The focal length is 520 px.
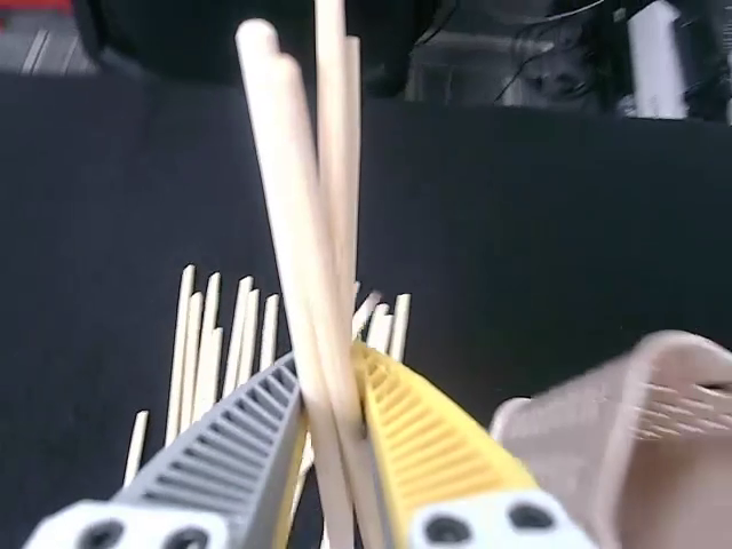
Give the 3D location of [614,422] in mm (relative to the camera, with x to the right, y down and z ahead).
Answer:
(83, 49, 167)

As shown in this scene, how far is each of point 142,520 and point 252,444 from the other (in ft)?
0.079

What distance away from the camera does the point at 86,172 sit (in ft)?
1.183

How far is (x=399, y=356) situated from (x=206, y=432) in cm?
23.5

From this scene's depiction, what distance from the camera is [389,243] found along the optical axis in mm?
349

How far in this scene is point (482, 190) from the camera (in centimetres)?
36.4

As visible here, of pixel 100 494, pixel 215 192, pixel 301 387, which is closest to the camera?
pixel 301 387

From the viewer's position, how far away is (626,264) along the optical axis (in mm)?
347

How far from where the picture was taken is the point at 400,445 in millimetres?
93

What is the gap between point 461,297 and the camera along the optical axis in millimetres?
338

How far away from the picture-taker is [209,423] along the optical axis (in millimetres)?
98

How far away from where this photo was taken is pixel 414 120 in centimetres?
38.2

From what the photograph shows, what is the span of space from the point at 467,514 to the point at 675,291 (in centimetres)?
33.2

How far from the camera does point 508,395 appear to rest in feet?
1.037

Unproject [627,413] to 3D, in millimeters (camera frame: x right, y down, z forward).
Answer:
(87, 46, 167)

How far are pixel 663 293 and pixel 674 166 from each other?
9.9 centimetres

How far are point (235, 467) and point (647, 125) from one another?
1.328 feet

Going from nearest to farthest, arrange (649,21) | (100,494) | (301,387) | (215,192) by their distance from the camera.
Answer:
(301,387) → (100,494) → (215,192) → (649,21)

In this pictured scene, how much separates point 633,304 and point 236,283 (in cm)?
25.7

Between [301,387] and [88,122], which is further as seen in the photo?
[88,122]

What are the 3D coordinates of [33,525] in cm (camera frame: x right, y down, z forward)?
(-17.6, 14.2, 28.5)

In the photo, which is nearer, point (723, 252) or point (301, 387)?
point (301, 387)

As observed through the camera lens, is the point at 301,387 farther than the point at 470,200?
No
